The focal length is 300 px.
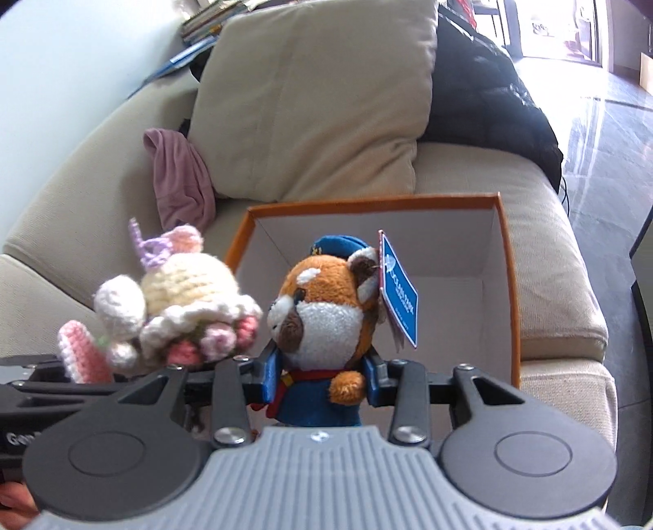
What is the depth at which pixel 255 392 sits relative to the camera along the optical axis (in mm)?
90

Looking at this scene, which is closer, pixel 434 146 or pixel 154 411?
pixel 154 411

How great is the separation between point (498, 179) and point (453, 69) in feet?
0.64

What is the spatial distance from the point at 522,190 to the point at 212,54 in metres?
0.60

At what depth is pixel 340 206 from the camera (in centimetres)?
26.3

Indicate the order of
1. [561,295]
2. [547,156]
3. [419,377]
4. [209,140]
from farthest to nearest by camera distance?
[209,140] > [547,156] > [561,295] > [419,377]

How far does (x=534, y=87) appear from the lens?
1.23m

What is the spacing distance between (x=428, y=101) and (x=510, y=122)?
0.459 ft

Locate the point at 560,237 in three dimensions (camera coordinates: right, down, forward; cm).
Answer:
(29.8, -4.7, 29.4)

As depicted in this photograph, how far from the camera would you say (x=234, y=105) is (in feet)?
1.40

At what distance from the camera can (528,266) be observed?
0.28 metres

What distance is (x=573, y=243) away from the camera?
297 mm

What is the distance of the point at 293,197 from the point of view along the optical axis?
1.364ft

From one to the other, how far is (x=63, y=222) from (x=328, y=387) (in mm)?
538

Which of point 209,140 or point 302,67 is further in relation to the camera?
point 209,140

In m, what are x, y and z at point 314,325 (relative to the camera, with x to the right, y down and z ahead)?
(-0.002, 0.018, 0.106)

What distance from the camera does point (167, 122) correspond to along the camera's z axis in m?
0.54

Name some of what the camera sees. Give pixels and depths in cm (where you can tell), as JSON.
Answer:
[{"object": "black jacket", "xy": [490, 106], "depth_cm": 35.6}, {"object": "beige sofa seat", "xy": [551, 261], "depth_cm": 27.7}, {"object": "red panda plush", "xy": [327, 314], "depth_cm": 10.7}, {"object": "open box", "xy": [510, 285]}, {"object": "pink cloth", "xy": [180, 179], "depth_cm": 45.2}, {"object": "large beige cushion", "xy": [323, 94], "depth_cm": 36.5}]
